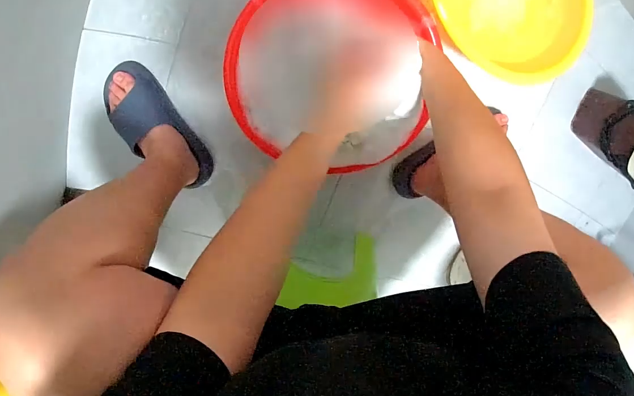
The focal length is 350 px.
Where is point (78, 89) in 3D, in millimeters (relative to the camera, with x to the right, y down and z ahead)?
(-482, -233, 565)

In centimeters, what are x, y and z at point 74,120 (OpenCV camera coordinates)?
(-50.9, -17.5, 59.4)

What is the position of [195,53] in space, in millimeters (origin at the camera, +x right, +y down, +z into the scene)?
(-227, -275, 591)

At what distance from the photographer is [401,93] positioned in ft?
1.611

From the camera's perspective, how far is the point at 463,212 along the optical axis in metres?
0.367

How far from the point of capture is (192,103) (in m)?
0.634

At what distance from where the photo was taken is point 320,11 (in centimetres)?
44.9

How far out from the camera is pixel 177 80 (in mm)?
607

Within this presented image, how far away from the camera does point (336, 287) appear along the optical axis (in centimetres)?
71.3

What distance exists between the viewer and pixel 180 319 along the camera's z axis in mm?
283

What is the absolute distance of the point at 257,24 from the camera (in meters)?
0.469

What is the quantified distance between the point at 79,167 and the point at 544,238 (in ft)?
2.706

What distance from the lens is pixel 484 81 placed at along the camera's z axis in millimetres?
689

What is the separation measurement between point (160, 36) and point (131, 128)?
7.03 inches

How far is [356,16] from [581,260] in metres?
0.444
